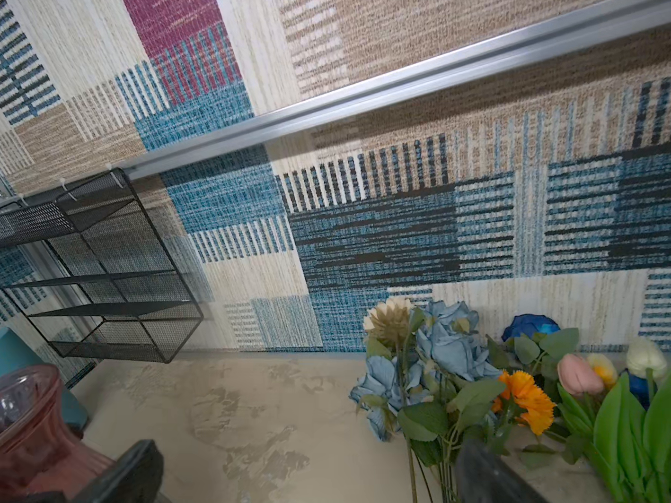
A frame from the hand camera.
Q: distance left right from fingers to the white tulip at pixel (643, 355) in centimetres?
A: 36 cm to the right
Q: Ignoring left-right and up-down, how far ahead of the fingers along the gripper's axis is the orange bloom at pixel (529, 396) in centimetres?
A: about 20 cm
Q: If the gripper moves 30 cm in the direction it points, is it still short of the white tulip at pixel (643, 355), or not? Return a boolean.
A: false
Q: Looking down from my wrist, is the orange bloom at pixel (529, 396) off to my left? Return a boolean.
A: false
